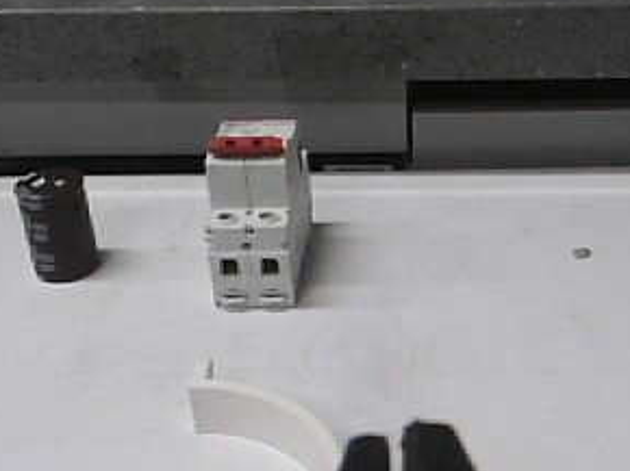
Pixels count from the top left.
Now determine: the surface at (281, 250) or the surface at (402, 198), which is farther from the camera?
Answer: The surface at (402, 198)
At what distance from the camera does the surface at (237, 14) appear? Measure in m.
Answer: 0.543 m
Could you check if the surface at (166, 252) is closer to the camera than 0.42 m?
Answer: Nope
distance from the surface at (281, 250) to the surface at (402, 198)? Measure in m.
Answer: 0.117 m
Which is closer to where the photo was taken from, the surface at (348, 198) or the surface at (166, 463)?
Answer: The surface at (166, 463)
need distance the surface at (96, 129) to the surface at (348, 198)
Measure in m.
Answer: 0.144 m
What distance separates the surface at (96, 129) from the camera? Measure in m.
Answer: 0.591 m
